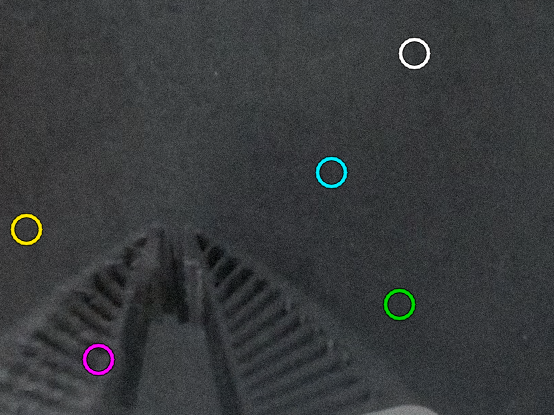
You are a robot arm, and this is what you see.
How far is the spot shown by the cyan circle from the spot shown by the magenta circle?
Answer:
7.2 cm
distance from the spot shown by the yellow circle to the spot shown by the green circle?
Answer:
8.6 cm
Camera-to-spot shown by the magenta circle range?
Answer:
9.0 cm
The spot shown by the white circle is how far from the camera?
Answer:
14.5 cm
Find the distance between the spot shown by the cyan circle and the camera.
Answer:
14.3 cm
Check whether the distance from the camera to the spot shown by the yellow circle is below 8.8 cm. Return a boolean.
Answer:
false
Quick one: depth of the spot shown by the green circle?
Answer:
14.6 cm
